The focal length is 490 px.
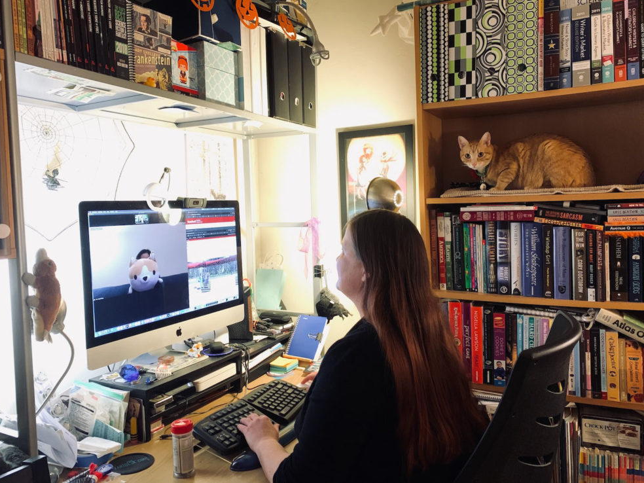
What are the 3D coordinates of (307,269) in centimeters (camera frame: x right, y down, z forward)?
(-7, 14, 241)

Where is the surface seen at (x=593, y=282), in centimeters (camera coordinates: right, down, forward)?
(90, 14, 162)

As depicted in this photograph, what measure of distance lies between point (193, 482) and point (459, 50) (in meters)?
1.59

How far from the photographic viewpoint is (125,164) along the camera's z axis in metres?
1.75

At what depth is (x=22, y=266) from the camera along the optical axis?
975 mm

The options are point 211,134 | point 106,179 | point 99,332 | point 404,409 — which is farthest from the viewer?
point 211,134

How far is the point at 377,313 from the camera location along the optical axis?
1.06 meters

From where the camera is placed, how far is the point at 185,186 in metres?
2.07

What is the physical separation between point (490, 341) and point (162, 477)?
1189 mm

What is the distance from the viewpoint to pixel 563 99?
171 cm

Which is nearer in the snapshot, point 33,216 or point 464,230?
point 33,216

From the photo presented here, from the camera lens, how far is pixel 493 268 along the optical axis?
177 cm

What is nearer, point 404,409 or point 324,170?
point 404,409

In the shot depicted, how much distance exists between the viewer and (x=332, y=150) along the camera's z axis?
2435 millimetres

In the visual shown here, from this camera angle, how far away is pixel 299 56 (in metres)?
1.97

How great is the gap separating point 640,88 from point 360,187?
1178 millimetres

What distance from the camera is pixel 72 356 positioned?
3.74 ft

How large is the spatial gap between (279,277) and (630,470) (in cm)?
147

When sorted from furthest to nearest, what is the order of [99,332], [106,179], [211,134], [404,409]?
[211,134], [106,179], [99,332], [404,409]

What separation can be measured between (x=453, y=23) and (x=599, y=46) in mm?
484

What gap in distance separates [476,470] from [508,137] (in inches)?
58.3

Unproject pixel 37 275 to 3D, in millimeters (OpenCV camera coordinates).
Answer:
(-606, 72, 1049)
